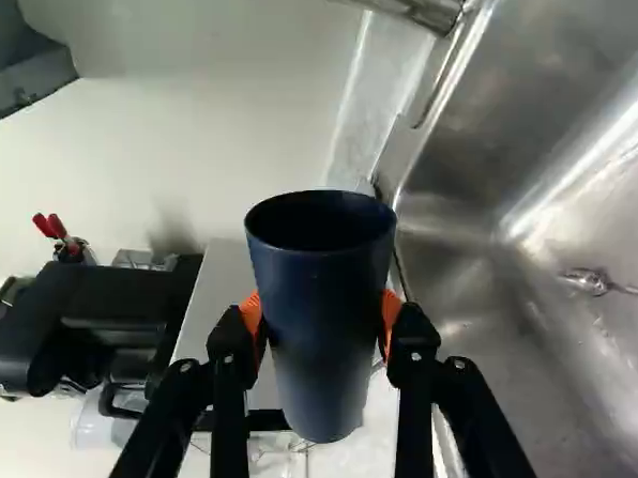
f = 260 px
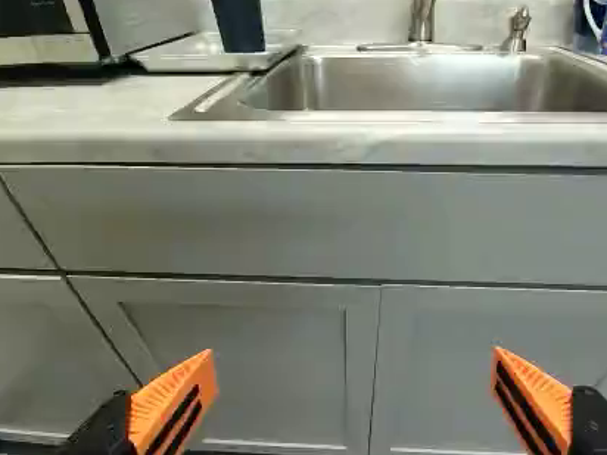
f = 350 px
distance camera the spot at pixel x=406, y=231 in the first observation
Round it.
16 inches.

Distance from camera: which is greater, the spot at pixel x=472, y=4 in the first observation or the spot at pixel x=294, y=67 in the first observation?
The spot at pixel x=294, y=67 in the first observation.

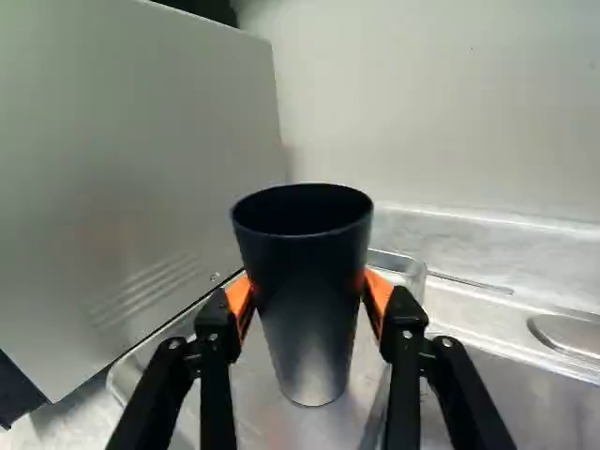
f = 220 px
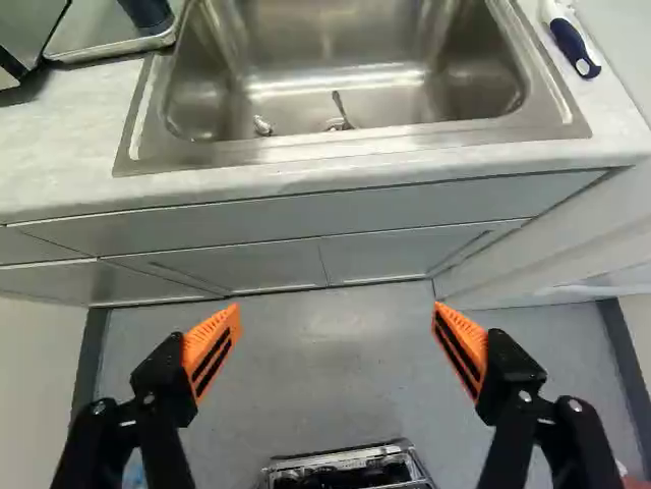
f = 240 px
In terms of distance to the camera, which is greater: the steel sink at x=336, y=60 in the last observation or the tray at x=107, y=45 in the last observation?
The steel sink.

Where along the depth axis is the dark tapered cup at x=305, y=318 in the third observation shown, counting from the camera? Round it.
5 inches.

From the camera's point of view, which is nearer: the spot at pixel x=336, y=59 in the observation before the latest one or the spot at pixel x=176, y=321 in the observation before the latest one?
The spot at pixel x=176, y=321 in the observation before the latest one.

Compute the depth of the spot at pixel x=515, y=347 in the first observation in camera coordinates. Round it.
12 inches.

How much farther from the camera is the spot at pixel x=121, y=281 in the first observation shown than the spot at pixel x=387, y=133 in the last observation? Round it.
8 inches.

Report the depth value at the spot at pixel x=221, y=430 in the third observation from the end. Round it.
31 inches.

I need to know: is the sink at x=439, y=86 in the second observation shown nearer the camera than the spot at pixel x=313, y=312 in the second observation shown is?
No.

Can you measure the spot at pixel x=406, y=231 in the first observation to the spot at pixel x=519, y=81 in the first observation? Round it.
9 inches.

